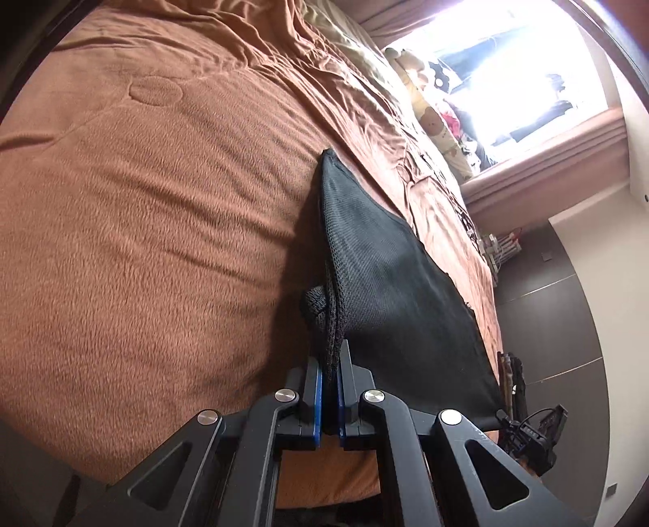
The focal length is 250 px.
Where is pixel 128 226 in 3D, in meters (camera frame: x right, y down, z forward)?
(-0.104, -0.029, 0.099)

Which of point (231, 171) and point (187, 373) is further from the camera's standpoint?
point (231, 171)

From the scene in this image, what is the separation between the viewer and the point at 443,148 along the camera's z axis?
1.352 metres

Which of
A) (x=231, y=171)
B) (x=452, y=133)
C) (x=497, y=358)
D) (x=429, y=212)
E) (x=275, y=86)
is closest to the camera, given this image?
(x=231, y=171)

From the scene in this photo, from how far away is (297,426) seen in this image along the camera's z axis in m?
0.066

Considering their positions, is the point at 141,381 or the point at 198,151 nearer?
the point at 141,381

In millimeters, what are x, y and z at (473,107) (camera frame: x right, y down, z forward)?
(1174, -1383, 1356)

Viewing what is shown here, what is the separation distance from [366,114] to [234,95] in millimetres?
428

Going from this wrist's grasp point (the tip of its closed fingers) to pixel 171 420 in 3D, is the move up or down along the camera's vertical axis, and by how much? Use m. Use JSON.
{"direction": "down", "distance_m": 0.028}

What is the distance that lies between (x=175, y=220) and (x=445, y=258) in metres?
0.540

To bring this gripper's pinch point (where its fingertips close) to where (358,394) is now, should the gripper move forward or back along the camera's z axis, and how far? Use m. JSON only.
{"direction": "back", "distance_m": 0.051}

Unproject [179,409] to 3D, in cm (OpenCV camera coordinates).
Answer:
(-6.7, 5.9, 8.8)

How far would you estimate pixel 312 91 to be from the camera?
1.226 ft

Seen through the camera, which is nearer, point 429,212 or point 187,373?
point 187,373

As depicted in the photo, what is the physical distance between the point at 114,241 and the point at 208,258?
5.7 centimetres

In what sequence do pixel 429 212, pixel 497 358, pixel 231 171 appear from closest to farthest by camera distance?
pixel 231 171
pixel 429 212
pixel 497 358

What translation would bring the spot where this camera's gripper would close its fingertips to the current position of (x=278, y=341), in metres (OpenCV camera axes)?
(-0.028, 0.002, 0.015)

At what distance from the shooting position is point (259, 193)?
182 mm

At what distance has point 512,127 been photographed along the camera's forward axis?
126.5cm

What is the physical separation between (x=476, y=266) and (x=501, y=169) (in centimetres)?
107.4

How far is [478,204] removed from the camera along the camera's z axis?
4.850ft

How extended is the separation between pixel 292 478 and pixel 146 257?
14.6 centimetres

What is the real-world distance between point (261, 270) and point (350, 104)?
517 millimetres

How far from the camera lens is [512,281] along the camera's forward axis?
154.0cm

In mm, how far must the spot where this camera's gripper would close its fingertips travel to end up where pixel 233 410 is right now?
61

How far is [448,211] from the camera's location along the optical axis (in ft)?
2.308

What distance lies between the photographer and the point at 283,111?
259 mm
